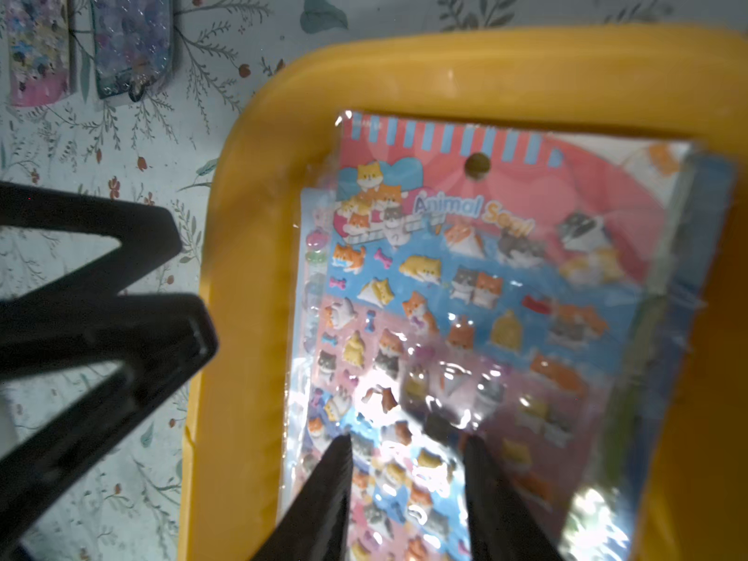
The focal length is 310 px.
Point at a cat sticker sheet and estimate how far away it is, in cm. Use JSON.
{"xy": [491, 242], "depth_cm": 9.2}
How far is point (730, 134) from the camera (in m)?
0.07
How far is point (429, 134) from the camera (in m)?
0.10
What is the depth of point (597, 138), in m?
0.08
